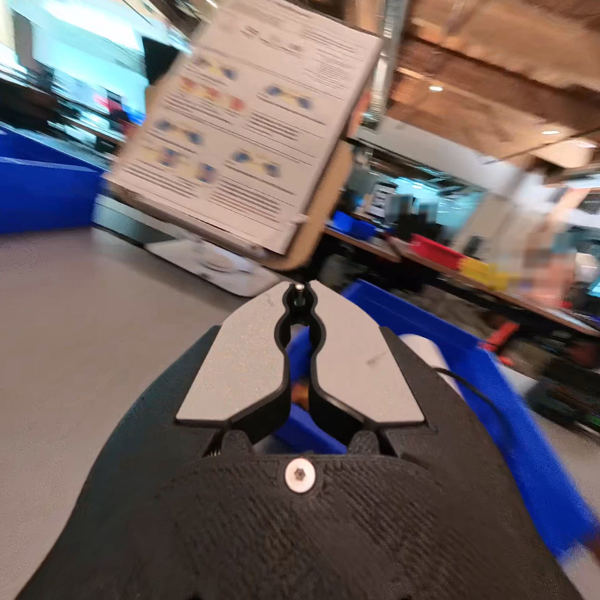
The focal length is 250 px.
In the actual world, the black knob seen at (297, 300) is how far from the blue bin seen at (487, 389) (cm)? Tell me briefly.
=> Looks like 30.4 cm.
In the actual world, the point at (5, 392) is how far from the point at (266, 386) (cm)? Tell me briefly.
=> Looks like 24.1 cm.
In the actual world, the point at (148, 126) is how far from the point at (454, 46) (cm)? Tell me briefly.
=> Looks like 556.1 cm.
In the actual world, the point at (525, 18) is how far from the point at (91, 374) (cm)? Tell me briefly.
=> Looks like 505.2 cm.
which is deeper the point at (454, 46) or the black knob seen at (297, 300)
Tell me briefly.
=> The point at (454, 46), it's more distant.
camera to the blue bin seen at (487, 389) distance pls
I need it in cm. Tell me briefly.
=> 30.1 cm.
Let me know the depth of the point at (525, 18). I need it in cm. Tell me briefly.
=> The point at (525, 18) sits about 288.2 cm away.
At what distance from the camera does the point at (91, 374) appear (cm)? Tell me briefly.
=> I'd say 22.2 cm.
